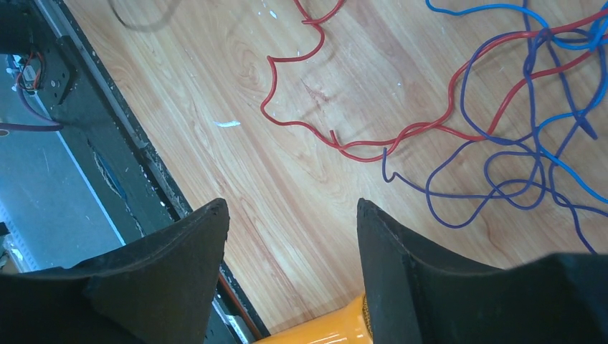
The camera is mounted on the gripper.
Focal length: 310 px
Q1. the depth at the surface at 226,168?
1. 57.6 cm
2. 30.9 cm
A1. 2

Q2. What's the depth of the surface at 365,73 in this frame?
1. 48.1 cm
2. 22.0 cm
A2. 2

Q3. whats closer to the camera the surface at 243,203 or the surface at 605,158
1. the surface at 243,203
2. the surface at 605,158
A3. 2

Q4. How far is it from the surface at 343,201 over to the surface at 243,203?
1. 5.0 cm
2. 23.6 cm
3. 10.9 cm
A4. 3

